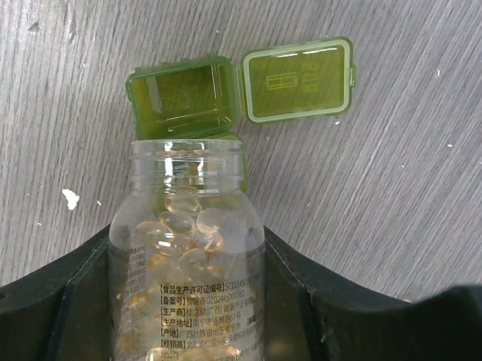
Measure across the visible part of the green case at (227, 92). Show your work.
True size ≈ 8.2 cm
Opposite edges: (133, 109), (355, 70)
Size in the image = √((355 - 133)² + (109 - 70)²) = 225 px
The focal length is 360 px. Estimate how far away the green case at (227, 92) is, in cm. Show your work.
Depth = focal length · true size / size in the image = 360 · 8.2 / 225 = 13.1 cm
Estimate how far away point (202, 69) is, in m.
0.13
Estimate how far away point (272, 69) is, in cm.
13.4
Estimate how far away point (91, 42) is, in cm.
13.9
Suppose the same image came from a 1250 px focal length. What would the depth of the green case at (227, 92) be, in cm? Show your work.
Depth = focal length · true size / size in the image = 1250 · 8.2 / 225 = 45.6 cm
